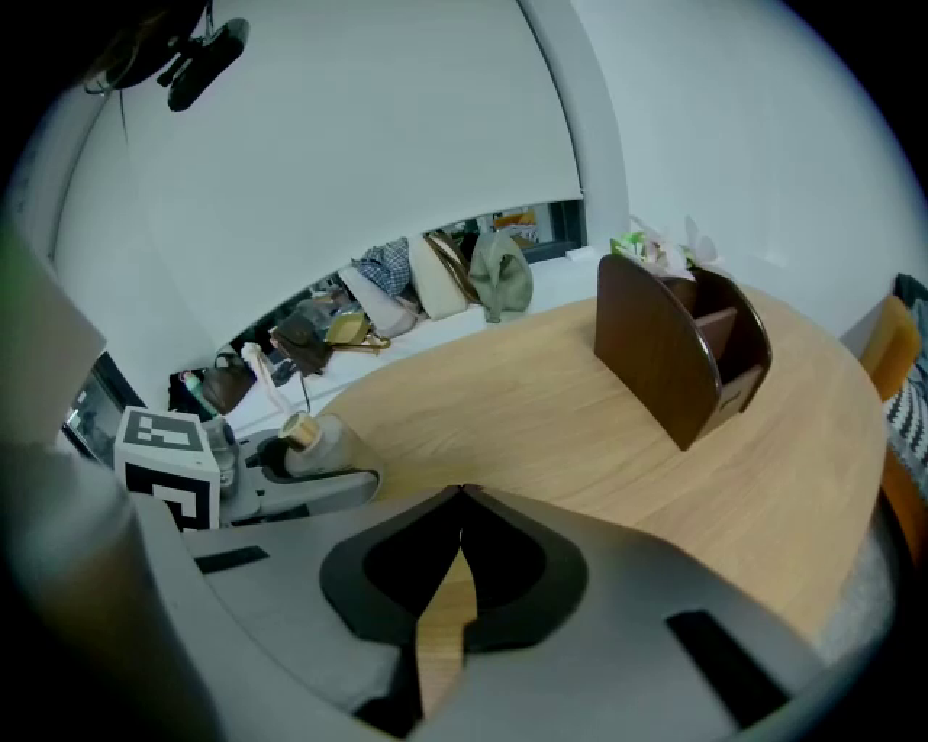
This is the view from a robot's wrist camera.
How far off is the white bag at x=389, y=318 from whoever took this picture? Roughly 611 millimetres.
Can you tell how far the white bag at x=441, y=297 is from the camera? Roughly 613 millimetres.
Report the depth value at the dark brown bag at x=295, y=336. Roughly 593 millimetres.
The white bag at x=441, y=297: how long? Roughly 249 millimetres.
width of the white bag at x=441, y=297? Roughly 98 millimetres.
